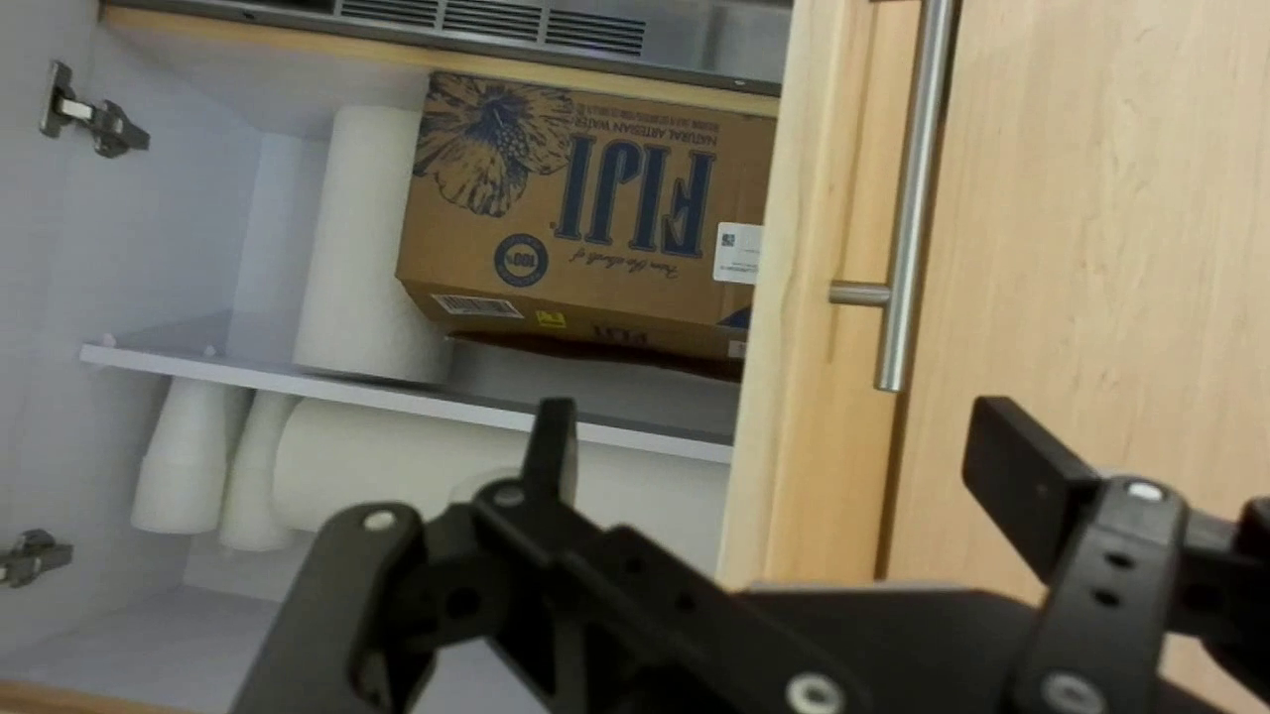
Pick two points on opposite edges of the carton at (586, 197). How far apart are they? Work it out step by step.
Real size ≈ 26.2 cm
Opposite edges: (564, 354), (601, 96)
Size in pixels = √((601 - 564)² + (354 - 96)²) = 261 px
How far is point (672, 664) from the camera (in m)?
0.08
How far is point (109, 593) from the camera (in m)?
0.74
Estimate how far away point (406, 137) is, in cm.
75.0
